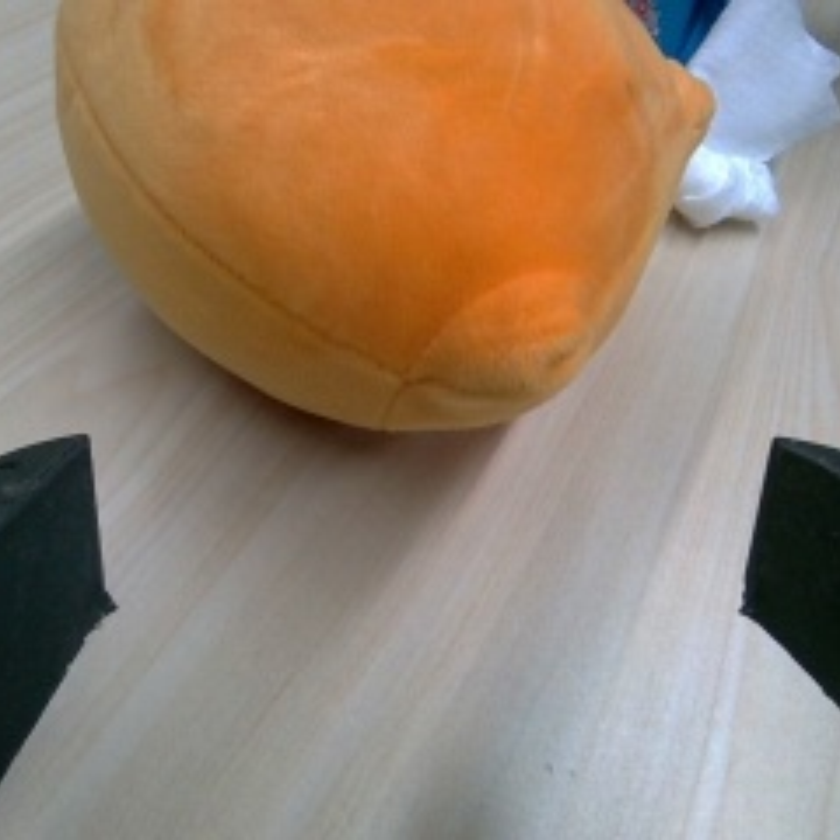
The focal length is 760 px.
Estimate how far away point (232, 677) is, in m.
0.15
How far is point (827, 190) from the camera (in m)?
0.28
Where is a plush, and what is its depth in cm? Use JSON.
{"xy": [369, 194], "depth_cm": 12.3}
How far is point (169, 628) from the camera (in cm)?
15.8
